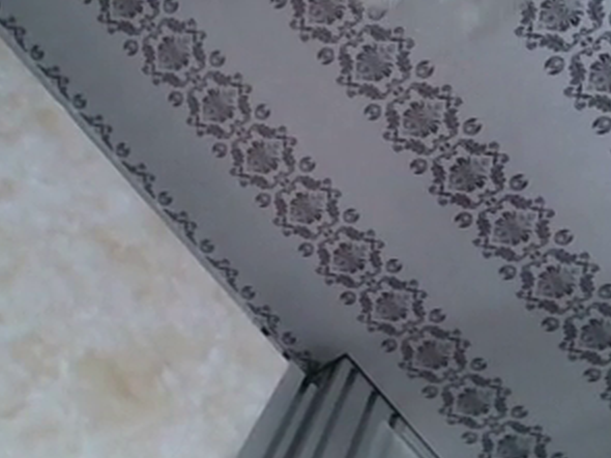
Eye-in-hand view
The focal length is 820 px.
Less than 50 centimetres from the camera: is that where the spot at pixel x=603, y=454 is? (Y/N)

N

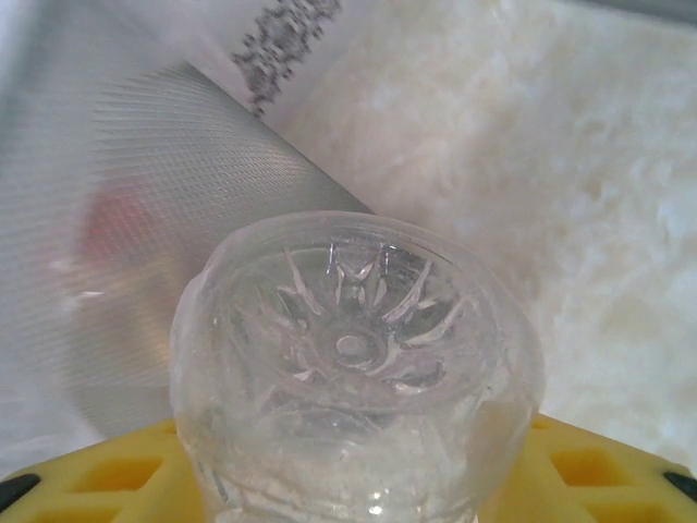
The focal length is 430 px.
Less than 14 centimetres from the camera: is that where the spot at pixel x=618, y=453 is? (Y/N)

Y

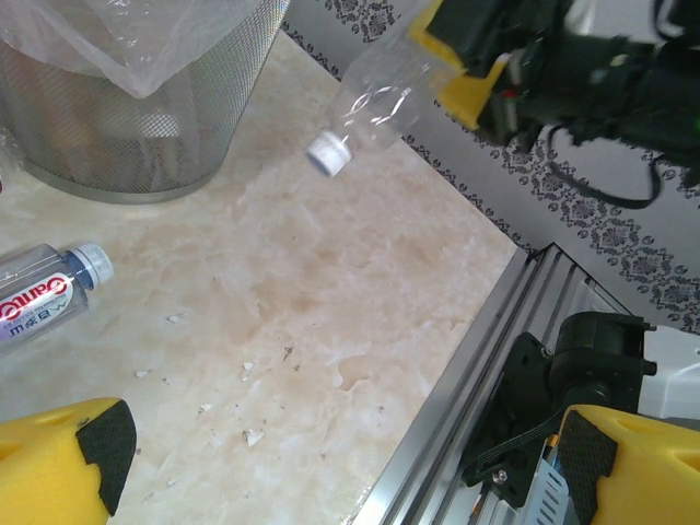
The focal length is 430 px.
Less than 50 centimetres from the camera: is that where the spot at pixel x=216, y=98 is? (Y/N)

Y

